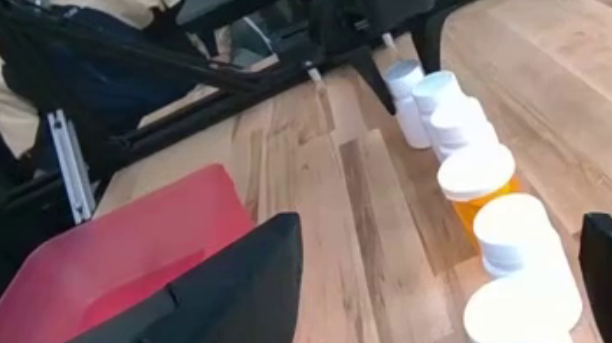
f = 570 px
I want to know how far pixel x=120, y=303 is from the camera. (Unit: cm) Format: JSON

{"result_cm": 51.8}

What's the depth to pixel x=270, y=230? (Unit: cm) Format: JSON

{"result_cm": 10.0}

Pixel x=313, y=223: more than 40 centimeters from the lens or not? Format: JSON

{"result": true}

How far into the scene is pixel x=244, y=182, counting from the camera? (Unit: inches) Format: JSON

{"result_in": 23.9}

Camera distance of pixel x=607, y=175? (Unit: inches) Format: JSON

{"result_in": 13.8}

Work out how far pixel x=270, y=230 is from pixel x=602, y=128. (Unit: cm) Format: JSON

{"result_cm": 36.9}

